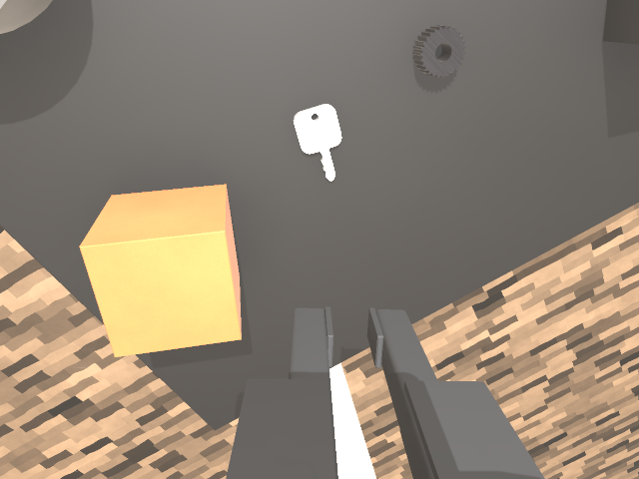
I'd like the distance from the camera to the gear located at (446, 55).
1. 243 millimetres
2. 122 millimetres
1
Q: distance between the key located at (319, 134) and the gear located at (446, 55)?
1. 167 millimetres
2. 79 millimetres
2
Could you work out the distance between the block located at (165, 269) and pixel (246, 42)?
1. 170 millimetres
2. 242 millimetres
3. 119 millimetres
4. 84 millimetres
3
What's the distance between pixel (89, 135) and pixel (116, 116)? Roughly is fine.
18 millimetres
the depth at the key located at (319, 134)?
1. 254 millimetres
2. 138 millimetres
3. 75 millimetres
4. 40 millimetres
1
